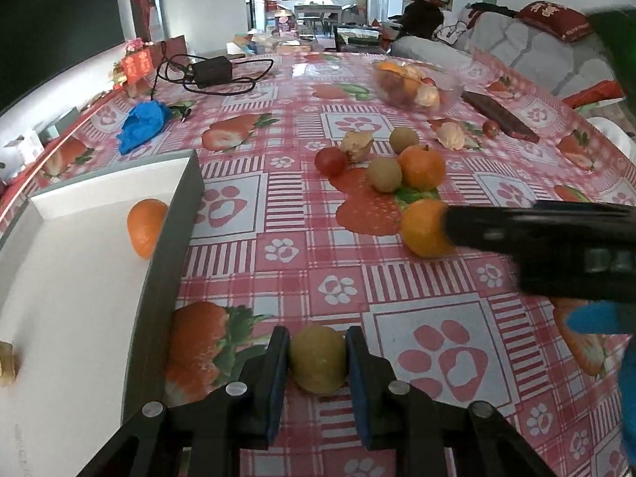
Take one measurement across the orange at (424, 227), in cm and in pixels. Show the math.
Actual span ≈ 3.2 cm
Edge pixels: (420, 199), (430, 258)
Span in pixels = sqrt((430 - 420)^2 + (258 - 199)^2) = 60 px
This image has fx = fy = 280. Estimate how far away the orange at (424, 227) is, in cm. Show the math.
Distance = focal length * actual span / span in pixels = 280 * 3.2 / 60 = 14.9 cm
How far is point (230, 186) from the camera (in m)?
0.20
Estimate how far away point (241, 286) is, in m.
0.14
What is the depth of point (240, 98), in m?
0.32
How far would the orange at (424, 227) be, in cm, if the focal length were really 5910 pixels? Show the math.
Distance = focal length * actual span / span in pixels = 5910 * 3.2 / 60 = 315.2 cm
